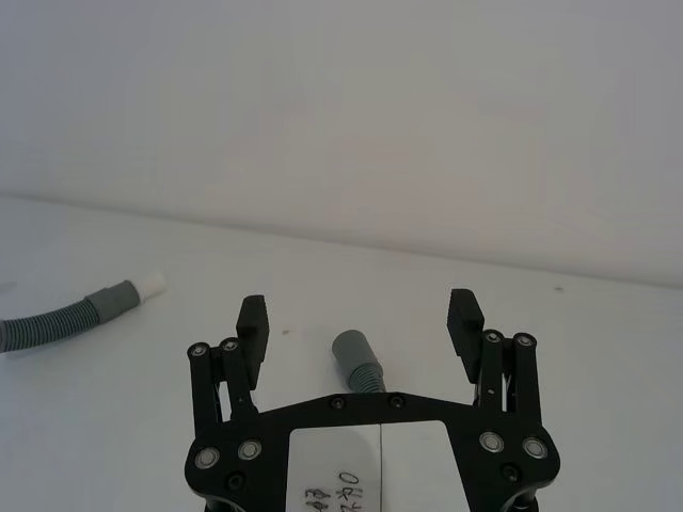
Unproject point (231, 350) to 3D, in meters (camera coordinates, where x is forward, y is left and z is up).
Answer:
(0.142, 0.038, -0.032)

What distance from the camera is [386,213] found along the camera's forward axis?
445 millimetres

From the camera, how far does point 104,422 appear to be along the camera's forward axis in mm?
276

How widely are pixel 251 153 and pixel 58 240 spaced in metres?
0.232

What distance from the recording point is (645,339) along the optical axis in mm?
362

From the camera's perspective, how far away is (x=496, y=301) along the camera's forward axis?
397 mm

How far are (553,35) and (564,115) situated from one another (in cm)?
6.7

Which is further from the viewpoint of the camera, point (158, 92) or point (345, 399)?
point (158, 92)

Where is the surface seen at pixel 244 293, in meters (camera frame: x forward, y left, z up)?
(0.387, 0.091, -0.035)

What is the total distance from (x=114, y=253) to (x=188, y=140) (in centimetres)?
14.1

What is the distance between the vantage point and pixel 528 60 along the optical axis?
0.335 meters

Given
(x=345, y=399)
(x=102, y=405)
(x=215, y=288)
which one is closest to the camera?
(x=345, y=399)

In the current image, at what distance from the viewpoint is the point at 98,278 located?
0.397 meters

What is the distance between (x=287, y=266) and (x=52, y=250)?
0.812 feet

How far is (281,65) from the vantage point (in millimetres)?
376

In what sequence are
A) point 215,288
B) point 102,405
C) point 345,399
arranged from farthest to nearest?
1. point 215,288
2. point 102,405
3. point 345,399

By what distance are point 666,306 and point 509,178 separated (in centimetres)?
19.7

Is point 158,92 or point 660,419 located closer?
point 660,419

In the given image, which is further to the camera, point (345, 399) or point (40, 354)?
point (40, 354)

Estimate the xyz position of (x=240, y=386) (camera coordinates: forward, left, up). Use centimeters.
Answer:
(13.1, 3.2, -4.1)

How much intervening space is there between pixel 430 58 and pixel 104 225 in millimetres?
392

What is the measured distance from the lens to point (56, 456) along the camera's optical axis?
256 millimetres

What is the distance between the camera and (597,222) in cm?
40.7
